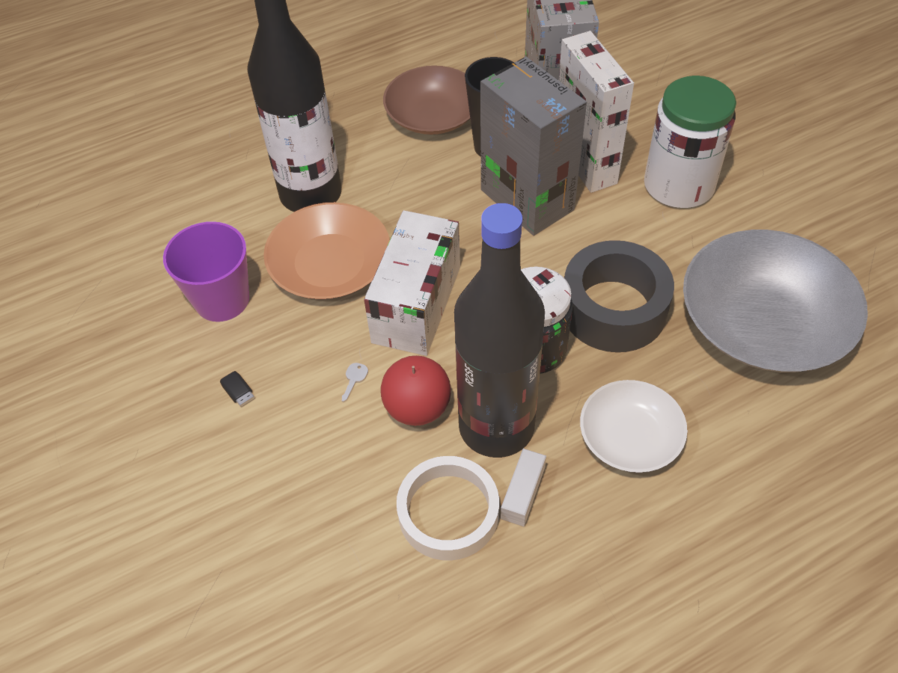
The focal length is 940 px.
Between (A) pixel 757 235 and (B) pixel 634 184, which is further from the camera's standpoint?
(B) pixel 634 184

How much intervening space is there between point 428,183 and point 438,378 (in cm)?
32.1

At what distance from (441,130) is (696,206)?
1.039 ft

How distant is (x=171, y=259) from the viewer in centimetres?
98.2

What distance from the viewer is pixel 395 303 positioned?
0.929 metres

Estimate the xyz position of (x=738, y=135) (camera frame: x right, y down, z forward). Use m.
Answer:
(0.359, -0.249, 1.163)

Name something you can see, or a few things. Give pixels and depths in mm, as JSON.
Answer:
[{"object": "bowl", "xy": [775, 300], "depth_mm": 1009}]

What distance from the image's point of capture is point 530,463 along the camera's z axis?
34.60 inches

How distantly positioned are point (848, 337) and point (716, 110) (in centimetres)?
27.4

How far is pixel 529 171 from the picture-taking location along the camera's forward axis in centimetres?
100.7

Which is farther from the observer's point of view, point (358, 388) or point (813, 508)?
point (358, 388)

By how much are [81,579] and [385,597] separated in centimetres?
27.8

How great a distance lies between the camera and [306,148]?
3.365ft

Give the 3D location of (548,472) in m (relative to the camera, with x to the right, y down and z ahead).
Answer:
(0.095, 0.131, 0.903)

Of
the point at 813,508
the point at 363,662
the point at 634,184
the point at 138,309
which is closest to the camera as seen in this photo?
the point at 363,662

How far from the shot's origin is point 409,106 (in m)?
1.206

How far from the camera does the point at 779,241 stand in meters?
1.015

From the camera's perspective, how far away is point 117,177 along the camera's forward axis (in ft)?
3.779
